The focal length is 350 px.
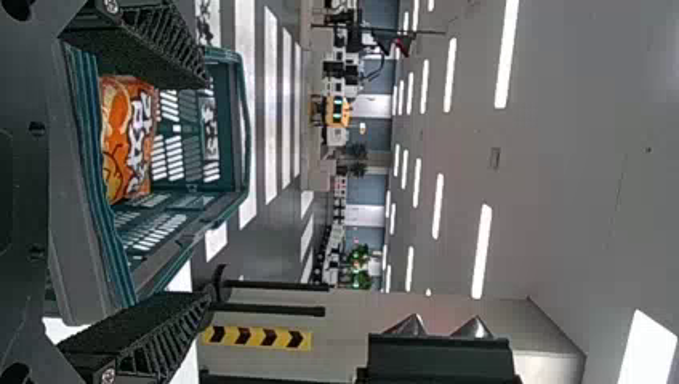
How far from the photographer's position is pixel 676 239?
173.7 centimetres

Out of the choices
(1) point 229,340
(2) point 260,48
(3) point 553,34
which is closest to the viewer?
(1) point 229,340

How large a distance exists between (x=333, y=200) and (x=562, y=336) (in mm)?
8667

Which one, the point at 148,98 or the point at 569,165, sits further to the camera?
the point at 569,165

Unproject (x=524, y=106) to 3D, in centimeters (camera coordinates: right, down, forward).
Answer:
(181.7, -82.8, 339.4)

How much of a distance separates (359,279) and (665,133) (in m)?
8.536

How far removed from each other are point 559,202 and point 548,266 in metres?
0.546

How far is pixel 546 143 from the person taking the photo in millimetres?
2957

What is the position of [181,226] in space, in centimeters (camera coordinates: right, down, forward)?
(-17.6, 4.0, 38.6)

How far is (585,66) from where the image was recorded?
98.66 inches

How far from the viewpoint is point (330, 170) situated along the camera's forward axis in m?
7.949

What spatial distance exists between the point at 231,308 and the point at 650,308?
2.518 meters

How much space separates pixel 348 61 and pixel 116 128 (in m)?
9.529

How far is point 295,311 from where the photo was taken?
7.925 feet

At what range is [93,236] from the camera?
0.226 meters

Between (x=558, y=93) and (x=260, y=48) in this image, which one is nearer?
(x=558, y=93)

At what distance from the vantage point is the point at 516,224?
3445mm

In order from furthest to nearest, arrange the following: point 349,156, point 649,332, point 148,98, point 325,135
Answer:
1. point 349,156
2. point 325,135
3. point 649,332
4. point 148,98

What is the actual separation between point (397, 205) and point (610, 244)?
294.91 inches

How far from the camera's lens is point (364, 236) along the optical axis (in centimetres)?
1107.3

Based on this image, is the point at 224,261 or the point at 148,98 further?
the point at 224,261

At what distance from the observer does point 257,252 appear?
152.89 inches

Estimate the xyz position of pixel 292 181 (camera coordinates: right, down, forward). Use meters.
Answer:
(-0.789, -0.147, 5.811)
